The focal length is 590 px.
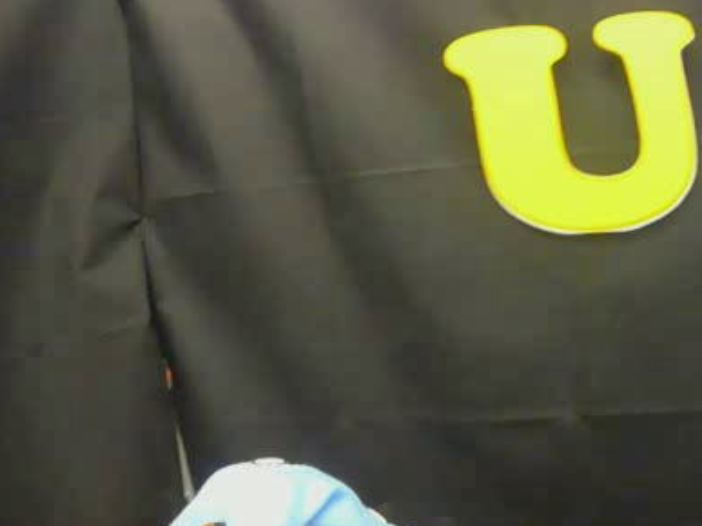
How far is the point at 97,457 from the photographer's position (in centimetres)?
83.1

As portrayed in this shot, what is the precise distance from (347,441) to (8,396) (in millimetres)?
529

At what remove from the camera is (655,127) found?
0.660 metres

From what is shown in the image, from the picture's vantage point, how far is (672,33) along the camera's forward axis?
61.8cm

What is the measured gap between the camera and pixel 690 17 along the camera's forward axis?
598 millimetres

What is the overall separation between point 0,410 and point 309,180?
0.602 m

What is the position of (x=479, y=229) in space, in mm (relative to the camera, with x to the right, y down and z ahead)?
(174, -52, 771)

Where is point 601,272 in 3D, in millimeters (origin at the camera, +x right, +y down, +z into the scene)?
(334, 13, 724)

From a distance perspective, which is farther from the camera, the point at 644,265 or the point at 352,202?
the point at 352,202

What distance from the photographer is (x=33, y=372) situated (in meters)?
0.765

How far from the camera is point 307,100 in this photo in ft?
2.649

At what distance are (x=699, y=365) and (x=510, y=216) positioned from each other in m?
0.356

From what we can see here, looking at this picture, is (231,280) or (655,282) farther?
(231,280)

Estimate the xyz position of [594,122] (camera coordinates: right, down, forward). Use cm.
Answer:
(32.0, -20.6, 69.1)

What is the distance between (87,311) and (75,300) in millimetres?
29

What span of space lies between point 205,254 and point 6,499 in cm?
55.5

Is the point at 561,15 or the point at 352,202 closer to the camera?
the point at 561,15

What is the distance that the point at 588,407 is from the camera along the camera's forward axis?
75.4cm

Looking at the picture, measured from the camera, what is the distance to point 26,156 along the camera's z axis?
2.508 feet

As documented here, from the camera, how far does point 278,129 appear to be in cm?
82.9

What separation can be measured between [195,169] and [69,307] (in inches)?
12.34
